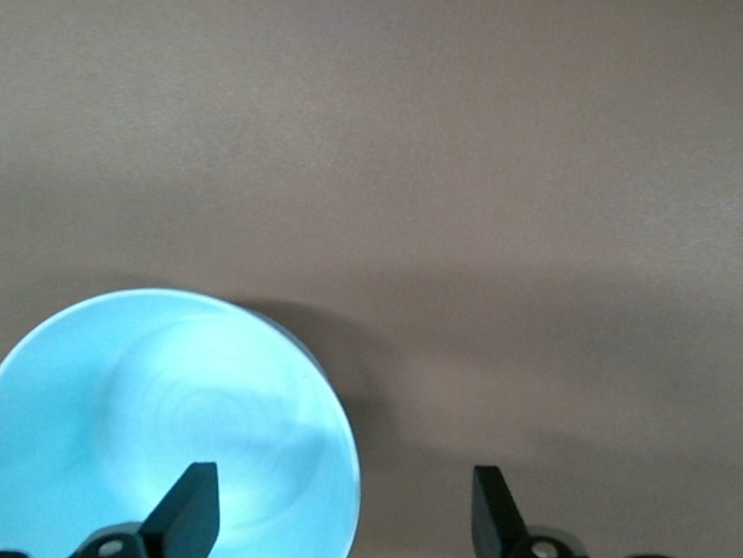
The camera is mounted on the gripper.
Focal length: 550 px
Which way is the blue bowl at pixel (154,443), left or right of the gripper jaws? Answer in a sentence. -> Horizontally, the blue bowl at pixel (154,443) is offset from the gripper to the left.
